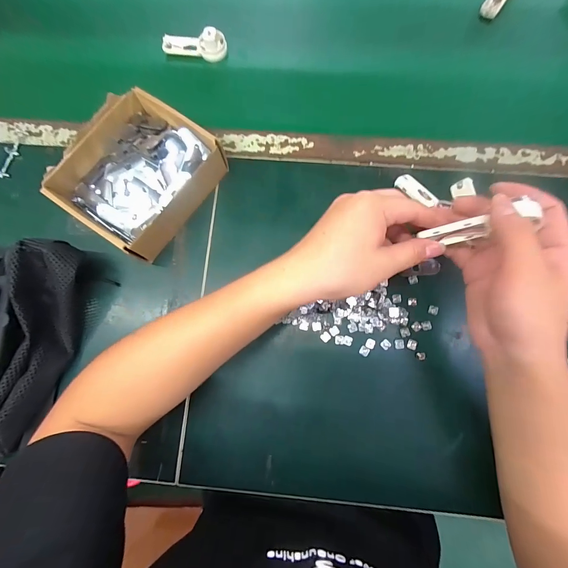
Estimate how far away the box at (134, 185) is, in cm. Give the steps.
Opposite edges: (183, 114), (90, 229)
Physical size ~ 18.5 cm
Apparent size = sqrt((183 - 90)**2 + (229 - 114)**2) = 148 px
Focal length ~ 300 px
Depth = focal length * physical size / apparent size = 300 * 18.5 / 148 = 37.5 cm
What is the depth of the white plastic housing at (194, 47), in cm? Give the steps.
Opposite edges: (162, 37), (227, 49)
Physical size ~ 9.5 cm
Apparent size = sqrt((227 - 162)**2 + (49 - 37)**2) = 66 px
Depth = focal length * physical size / apparent size = 300 * 9.5 / 66 = 43.2 cm
